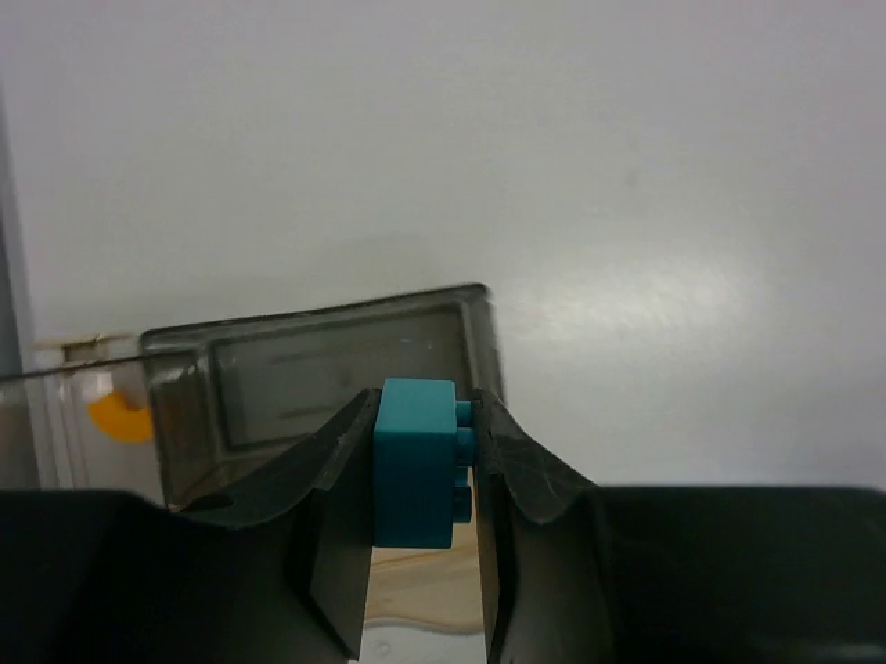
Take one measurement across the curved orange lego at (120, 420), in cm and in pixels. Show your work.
True span: about 1.9 cm
Opposite edges: (111, 436), (129, 406)
Span in the image = sqrt((129 - 111)^2 + (436 - 406)^2) = 35 px
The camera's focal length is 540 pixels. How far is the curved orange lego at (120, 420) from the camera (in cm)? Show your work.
Depth = focal length * true span / span in the image = 540 * 1.9 / 35 = 29.3 cm
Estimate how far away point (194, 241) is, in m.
0.302
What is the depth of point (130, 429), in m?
0.292
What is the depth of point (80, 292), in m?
0.298
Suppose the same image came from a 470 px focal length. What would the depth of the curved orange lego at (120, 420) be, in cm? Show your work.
Depth = focal length * true span / span in the image = 470 * 1.9 / 35 = 25.5 cm
